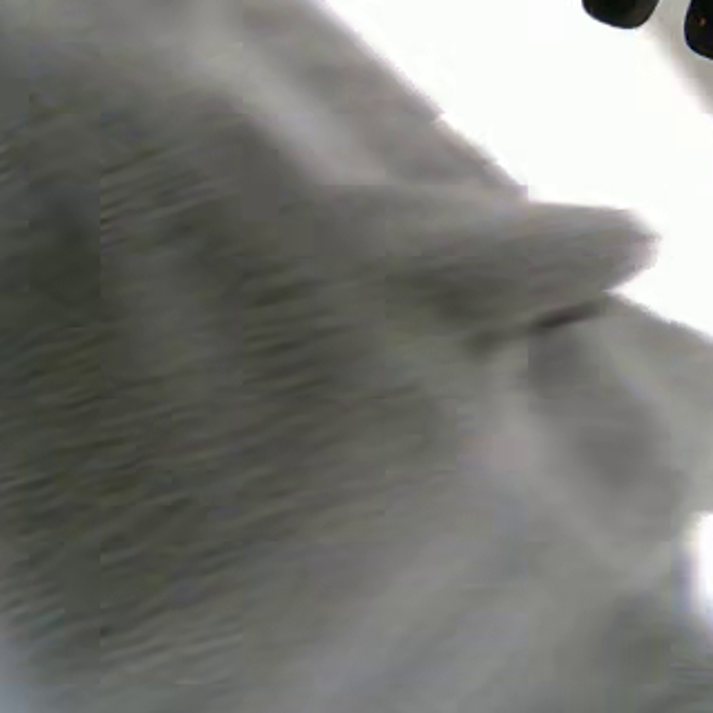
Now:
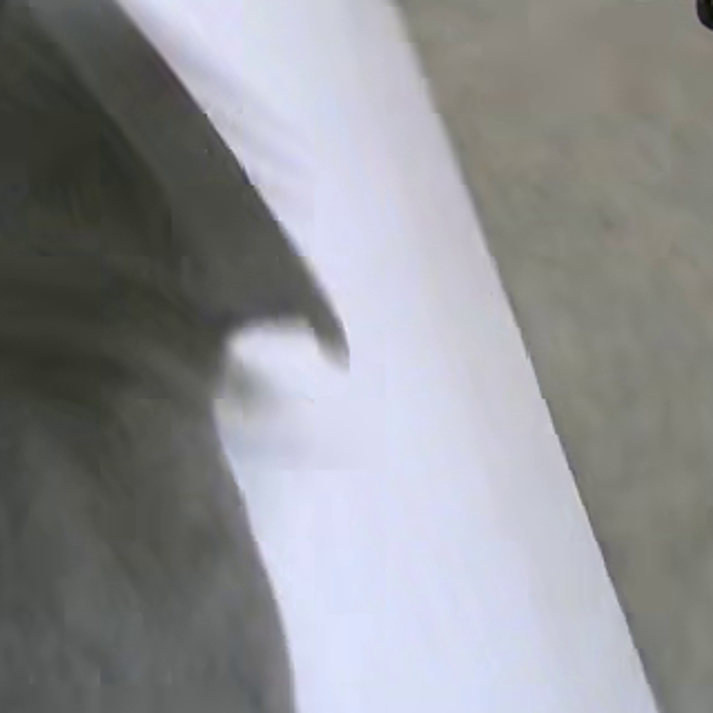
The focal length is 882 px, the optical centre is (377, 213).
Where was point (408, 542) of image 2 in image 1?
[563, 173]
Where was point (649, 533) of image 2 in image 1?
out of view
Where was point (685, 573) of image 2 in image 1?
out of view
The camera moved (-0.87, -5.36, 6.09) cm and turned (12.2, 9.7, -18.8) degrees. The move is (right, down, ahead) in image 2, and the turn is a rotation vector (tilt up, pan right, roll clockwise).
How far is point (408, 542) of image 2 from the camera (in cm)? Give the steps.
Same point in image 1: (563, 173)
Lens distortion: small
Corrected for the turn = (563, 173) rotated by (-12.2, -9.7, 18.8) degrees = (387, 396)
Disparity in y = 396 - 542 = -146 px
Pixels from centre = 396 - 213 = 183 px
Depth = (focal length * move down - pixels from centre * move ahead) / disparity = (882 * (-5.36) - 183 * 6.09) / (-146) = (-4727.52 - 1114.47) / (-146) = -5841.99 / (-146) = 40.0 cm
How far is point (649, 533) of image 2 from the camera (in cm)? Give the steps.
Same point in image 1: out of view, so can't triangulate
Depth ~ 62.5 cm
